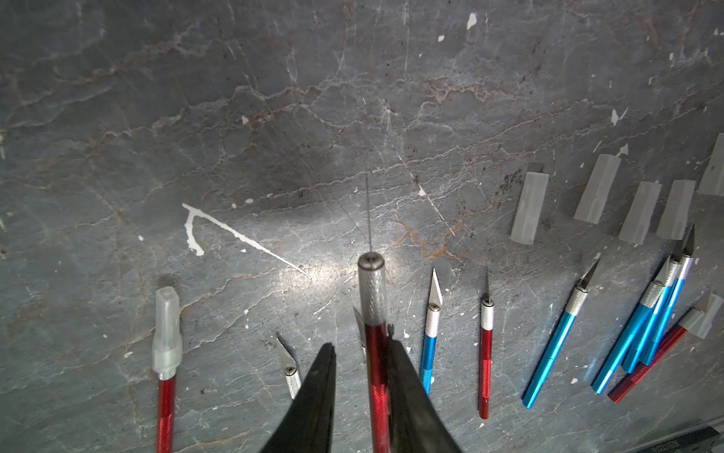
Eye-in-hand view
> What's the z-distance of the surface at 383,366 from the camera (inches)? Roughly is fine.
around 3 inches
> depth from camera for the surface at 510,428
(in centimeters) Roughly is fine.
around 24 centimeters
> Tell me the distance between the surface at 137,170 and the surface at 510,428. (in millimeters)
around 338 millimeters
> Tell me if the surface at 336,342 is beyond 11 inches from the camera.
nope
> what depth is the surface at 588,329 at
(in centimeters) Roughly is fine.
around 21 centimeters
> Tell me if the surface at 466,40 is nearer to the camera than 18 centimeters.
yep
